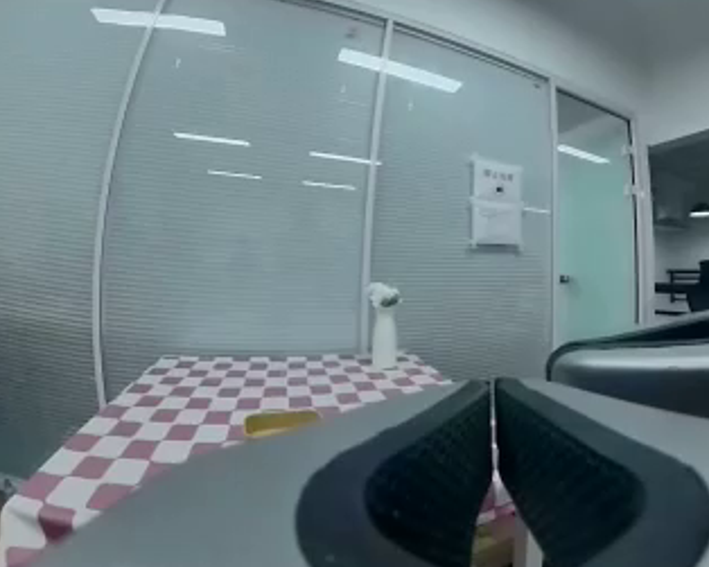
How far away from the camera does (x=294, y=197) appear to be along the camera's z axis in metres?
1.47

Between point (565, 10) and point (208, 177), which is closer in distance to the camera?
point (208, 177)

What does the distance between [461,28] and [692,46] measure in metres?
1.97

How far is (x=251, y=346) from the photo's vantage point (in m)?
1.49

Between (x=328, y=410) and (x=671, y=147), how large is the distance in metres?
2.92

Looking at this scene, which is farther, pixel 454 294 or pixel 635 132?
pixel 635 132

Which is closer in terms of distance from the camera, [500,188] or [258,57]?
[258,57]

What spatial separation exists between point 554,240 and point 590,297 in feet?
1.74

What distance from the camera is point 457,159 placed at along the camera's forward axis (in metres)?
1.58

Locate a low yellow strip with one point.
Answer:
[285, 425]

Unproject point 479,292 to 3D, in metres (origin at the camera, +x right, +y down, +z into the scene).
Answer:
(0.619, 0.062, 1.661)

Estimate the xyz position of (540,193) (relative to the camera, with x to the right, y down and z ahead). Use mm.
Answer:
(1043, -496, 1688)

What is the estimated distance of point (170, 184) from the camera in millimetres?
1373

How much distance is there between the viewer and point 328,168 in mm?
1480

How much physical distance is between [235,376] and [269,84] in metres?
1.17

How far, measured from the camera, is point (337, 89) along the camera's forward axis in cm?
144.9

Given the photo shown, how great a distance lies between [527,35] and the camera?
1579mm

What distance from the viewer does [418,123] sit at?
1.53 metres
